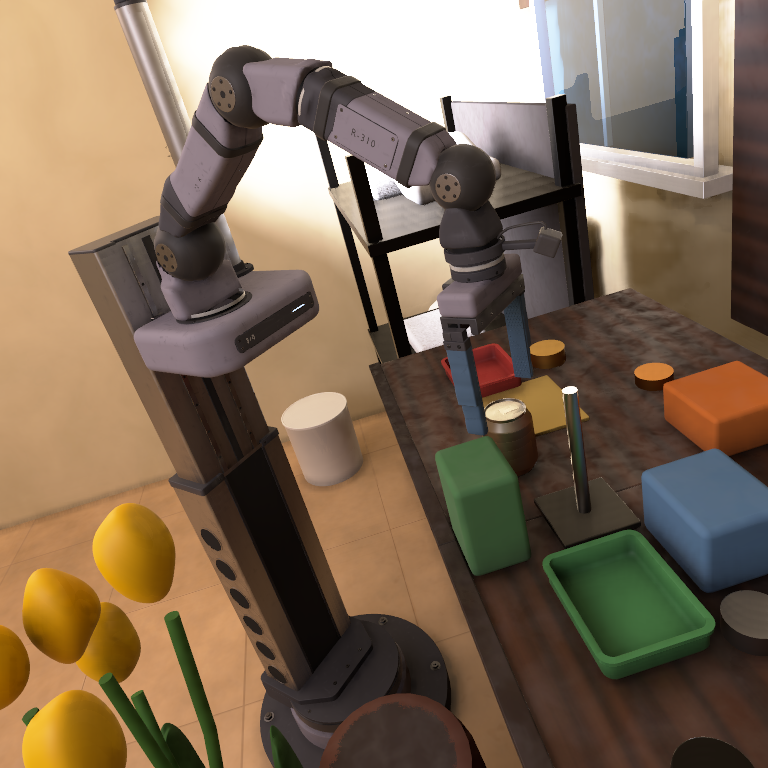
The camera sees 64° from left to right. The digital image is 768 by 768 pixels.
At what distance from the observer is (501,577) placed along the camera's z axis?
0.668m

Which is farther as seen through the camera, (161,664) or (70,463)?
(70,463)

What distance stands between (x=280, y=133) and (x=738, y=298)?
5.438 ft

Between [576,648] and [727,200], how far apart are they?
1.369m

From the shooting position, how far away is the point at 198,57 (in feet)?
6.917

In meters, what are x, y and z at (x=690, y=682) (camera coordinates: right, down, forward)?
(0.258, 0.252, 0.518)

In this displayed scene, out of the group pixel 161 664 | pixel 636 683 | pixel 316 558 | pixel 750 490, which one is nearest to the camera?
pixel 636 683

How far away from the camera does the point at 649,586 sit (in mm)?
608

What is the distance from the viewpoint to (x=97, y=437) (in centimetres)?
262.5

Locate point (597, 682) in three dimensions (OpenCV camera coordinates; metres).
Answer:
(0.187, 0.261, 0.538)

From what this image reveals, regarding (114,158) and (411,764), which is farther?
(114,158)

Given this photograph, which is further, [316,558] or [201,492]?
[316,558]

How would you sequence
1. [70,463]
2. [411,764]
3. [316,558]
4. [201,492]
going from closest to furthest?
[411,764]
[201,492]
[316,558]
[70,463]

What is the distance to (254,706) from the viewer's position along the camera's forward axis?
161.5 cm

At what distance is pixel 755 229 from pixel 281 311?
904mm

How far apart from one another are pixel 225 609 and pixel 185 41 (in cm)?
188.9

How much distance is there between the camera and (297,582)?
1.400m

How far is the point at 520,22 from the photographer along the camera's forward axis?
2236 millimetres

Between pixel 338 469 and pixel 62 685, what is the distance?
1.112 meters

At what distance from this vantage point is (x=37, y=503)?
2.706 metres

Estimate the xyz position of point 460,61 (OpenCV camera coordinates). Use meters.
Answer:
(0.281, -1.184, 2.256)

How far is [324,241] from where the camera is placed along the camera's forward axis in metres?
2.444

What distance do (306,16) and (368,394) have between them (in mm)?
1476
